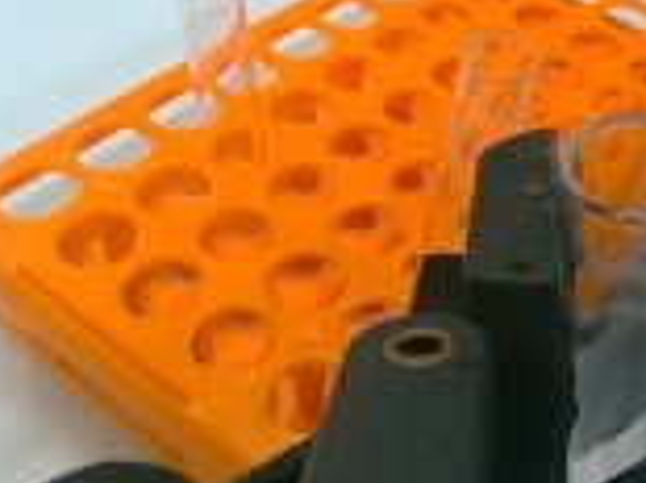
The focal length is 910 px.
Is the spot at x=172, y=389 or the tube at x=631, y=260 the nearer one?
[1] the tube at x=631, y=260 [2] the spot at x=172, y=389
[1] the tube at x=631, y=260
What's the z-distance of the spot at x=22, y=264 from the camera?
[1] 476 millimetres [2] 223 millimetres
[2] 223 millimetres
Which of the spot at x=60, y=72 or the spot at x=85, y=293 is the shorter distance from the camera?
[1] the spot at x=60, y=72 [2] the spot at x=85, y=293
[2] the spot at x=85, y=293
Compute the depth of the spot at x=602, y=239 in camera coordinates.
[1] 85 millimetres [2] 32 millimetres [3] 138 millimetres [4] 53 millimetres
[1] 85 millimetres
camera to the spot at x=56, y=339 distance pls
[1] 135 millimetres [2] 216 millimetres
[2] 216 millimetres
